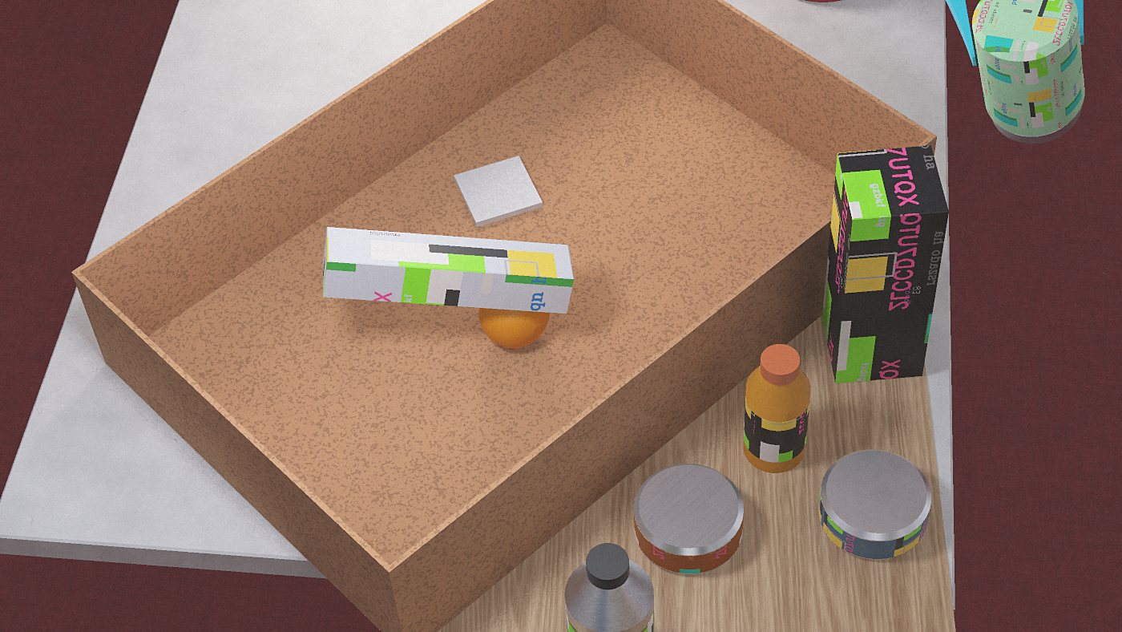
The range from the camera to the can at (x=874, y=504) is 4.8 ft.
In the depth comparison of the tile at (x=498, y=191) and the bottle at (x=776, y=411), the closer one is the bottle.
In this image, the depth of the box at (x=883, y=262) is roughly 4.8 ft.
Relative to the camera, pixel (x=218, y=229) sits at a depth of 5.4 ft.
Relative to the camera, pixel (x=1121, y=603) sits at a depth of 7.1 ft.
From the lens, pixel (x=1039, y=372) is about 7.8 ft away.
